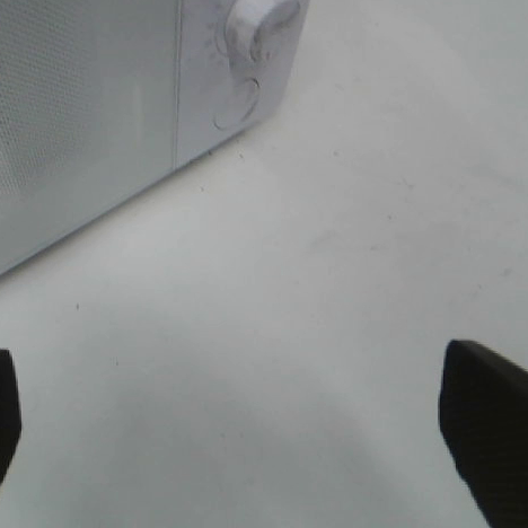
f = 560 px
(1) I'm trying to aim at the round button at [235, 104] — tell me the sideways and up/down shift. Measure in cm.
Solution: 1.0 centimetres right and 2.5 centimetres up
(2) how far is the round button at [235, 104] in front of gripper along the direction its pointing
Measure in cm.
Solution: 24.3 centimetres
